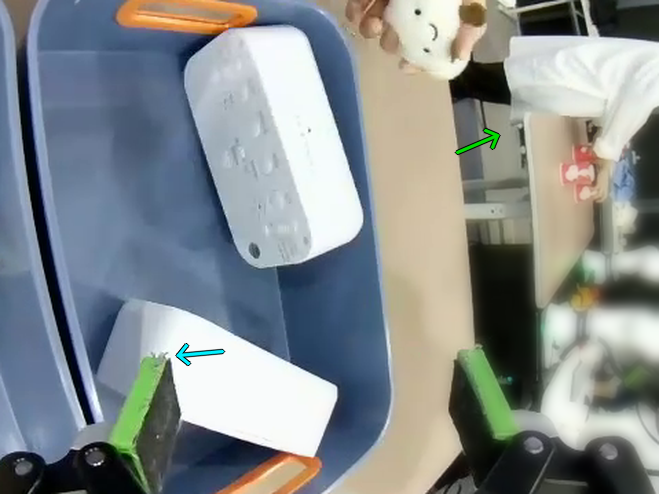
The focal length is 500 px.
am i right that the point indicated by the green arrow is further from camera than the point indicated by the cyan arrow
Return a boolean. true
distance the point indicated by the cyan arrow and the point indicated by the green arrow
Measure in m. 3.414 meters
